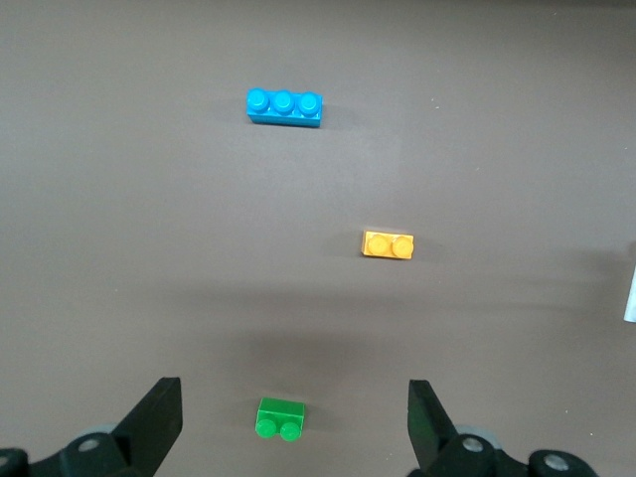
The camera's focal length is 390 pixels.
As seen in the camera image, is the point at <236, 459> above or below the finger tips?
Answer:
In the camera image, the point at <236, 459> is below the finger tips.
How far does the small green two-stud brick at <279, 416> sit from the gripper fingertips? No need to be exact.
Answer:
The gap is 39 cm.
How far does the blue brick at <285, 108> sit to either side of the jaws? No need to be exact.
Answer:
From here, 3 cm left.
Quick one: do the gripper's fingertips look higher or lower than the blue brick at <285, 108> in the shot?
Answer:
In the shot, the gripper's fingertips appear lower than the blue brick at <285, 108>.
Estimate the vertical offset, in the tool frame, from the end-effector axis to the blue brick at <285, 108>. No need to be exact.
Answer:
The gripper should go 20 cm up.
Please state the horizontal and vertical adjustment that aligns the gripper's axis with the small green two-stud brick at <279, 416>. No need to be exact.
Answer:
Go 5 cm left and 20 cm down.
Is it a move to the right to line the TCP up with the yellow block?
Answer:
yes
